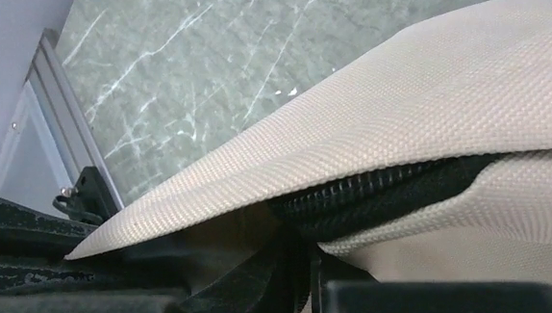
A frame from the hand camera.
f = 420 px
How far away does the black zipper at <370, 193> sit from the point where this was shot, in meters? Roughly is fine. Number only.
0.08

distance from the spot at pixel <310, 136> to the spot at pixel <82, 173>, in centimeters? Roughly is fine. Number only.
41

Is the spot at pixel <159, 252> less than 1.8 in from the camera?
Nope

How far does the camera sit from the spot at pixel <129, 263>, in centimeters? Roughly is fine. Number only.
11

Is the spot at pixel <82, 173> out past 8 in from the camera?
Yep

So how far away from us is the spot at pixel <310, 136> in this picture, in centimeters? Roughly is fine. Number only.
10

